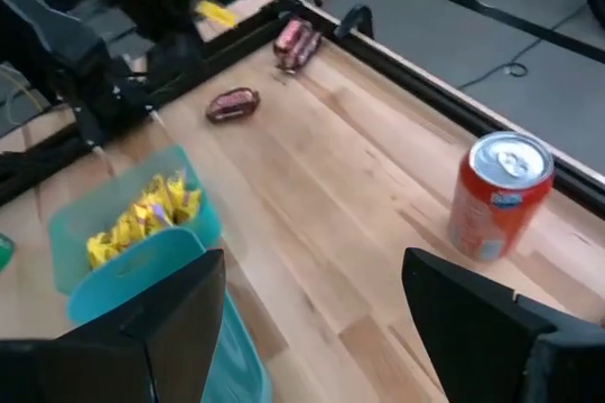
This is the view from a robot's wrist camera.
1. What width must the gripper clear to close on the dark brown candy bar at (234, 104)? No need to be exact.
4 centimeters
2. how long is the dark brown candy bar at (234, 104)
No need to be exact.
9 centimeters
